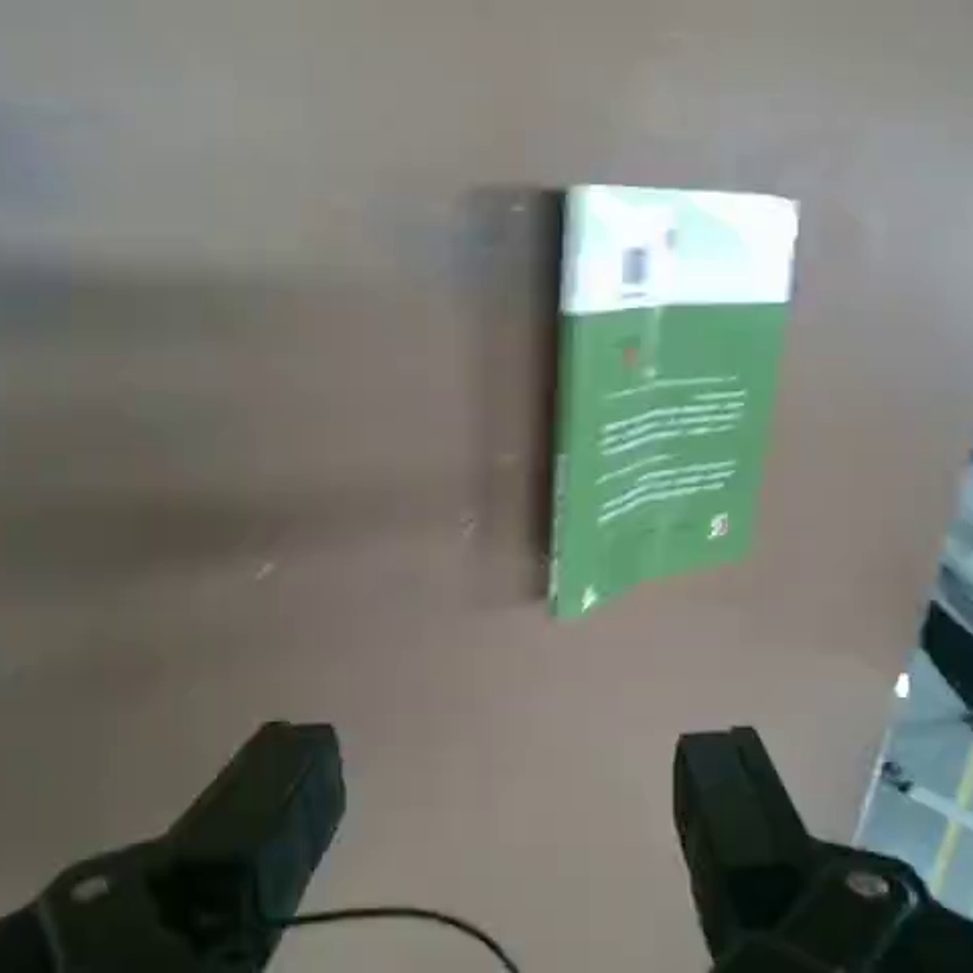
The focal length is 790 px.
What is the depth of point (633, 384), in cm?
44.6
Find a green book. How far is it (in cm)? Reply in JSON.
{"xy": [676, 274], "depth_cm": 44.0}
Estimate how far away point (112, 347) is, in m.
0.328
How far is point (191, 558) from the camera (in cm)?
37.4
